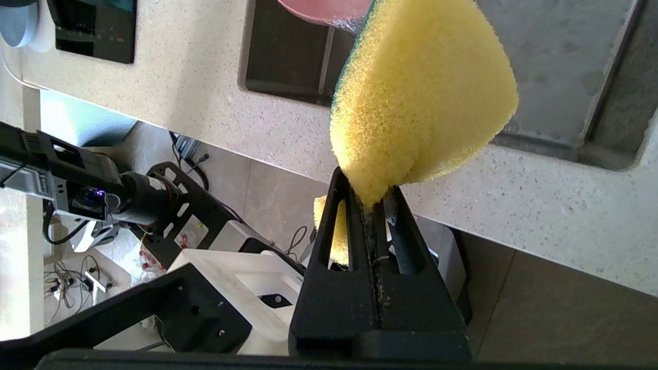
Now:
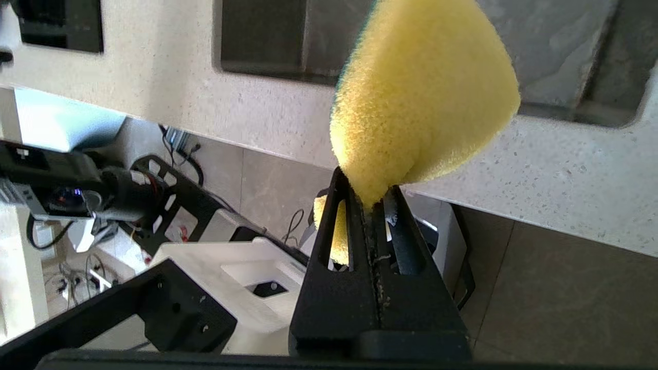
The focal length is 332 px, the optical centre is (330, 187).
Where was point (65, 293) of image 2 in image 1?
[56, 292]
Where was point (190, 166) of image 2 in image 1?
[197, 175]
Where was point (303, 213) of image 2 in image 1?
[306, 229]
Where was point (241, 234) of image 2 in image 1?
[250, 246]
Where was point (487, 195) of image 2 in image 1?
[492, 224]
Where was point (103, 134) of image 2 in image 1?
[110, 137]
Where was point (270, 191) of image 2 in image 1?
[273, 206]
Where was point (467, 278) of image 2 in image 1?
[465, 306]
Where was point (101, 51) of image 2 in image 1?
[131, 62]
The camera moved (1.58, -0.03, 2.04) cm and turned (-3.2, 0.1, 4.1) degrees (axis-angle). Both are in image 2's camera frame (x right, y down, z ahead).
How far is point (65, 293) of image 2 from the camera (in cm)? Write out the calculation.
Match in image 1: (56, 292)
Lens distortion: small
Without the rotation = (56, 292) rotated by (3.2, -0.1, -4.1) degrees = (67, 291)
Shift in x = 67 - 65 = 2 px, too small to triangulate
Estimated depth ≈ 324.1 cm
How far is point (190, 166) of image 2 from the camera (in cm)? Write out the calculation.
Match in image 1: (197, 175)
Lens distortion: small
Without the rotation = (197, 175) rotated by (3.2, -0.1, -4.1) degrees = (195, 166)
Shift in x = 195 - 190 = 5 px, too small to triangulate
Estimated depth ≈ 195.2 cm
